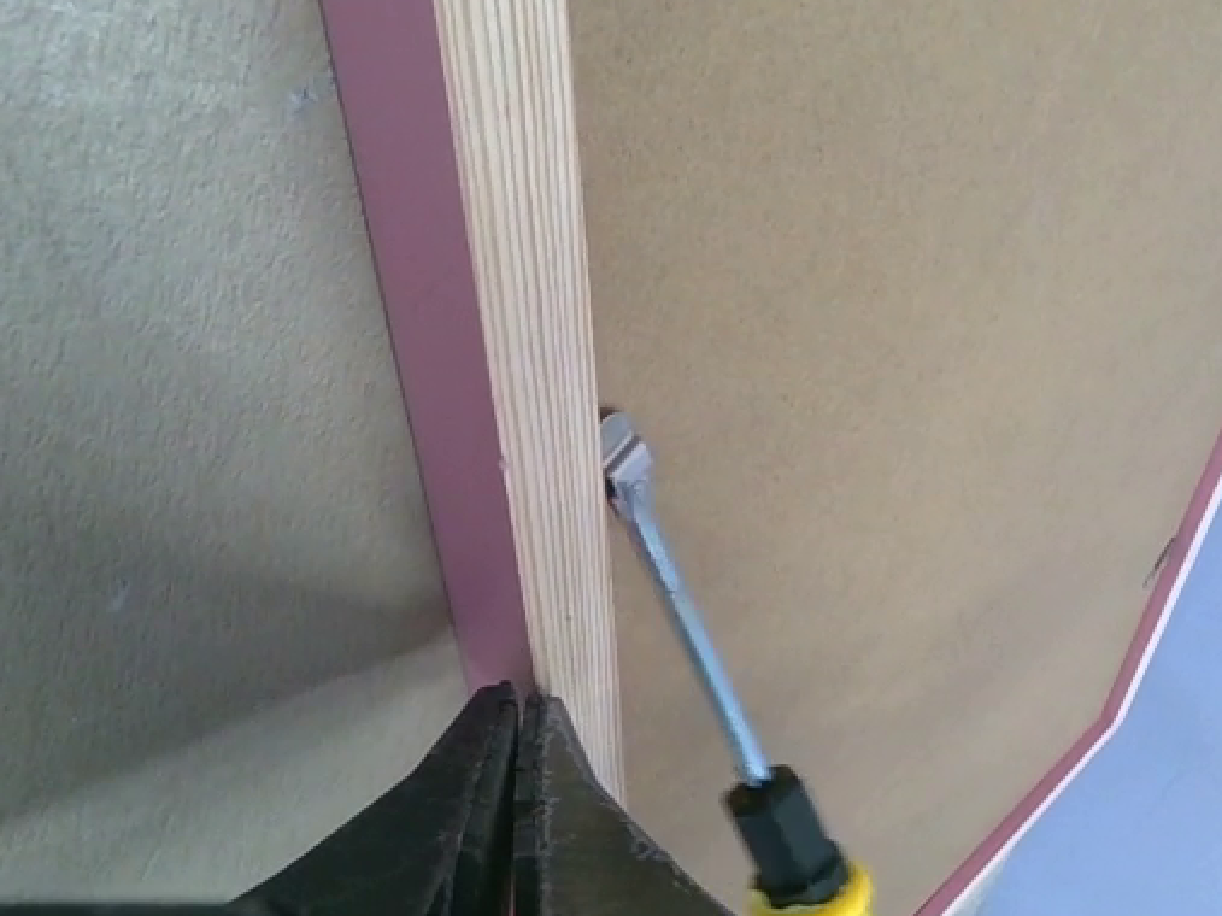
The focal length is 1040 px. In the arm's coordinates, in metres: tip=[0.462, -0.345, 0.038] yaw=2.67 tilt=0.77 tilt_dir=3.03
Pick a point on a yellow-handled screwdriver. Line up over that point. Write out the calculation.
Yellow-handled screwdriver: at (811, 888)
Spot straight below the gripper: (450, 655)
Offset right in the image: about 0.020 m
Offset up in the image: about -0.020 m
Image right, in the arm's axes = (cos(yaw), sin(yaw)) = (cos(2.67), sin(2.67)) = (-0.891, 0.454)
Image up, in the arm's axes = (-sin(yaw), cos(yaw)) = (-0.454, -0.891)
Move = offset right * image right + offset up * image up = 0.020 * (-0.891, 0.454) + (-0.020) * (-0.454, -0.891) = (-0.009, 0.027) m
Target = tip + move = (0.462, -0.345) + (-0.009, 0.027) = (0.453, -0.318) m
Distance to move = sqrt((-0.009)^2 + 0.027^2) = 0.028 m
Lined up before the move (within 0.02 m)? 0.028 >= 0.02, so no
